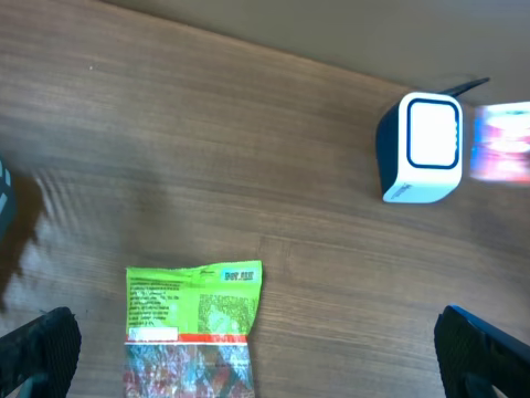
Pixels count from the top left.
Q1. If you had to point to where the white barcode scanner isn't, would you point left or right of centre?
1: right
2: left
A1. 2

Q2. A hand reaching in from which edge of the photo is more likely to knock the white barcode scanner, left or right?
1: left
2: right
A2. 2

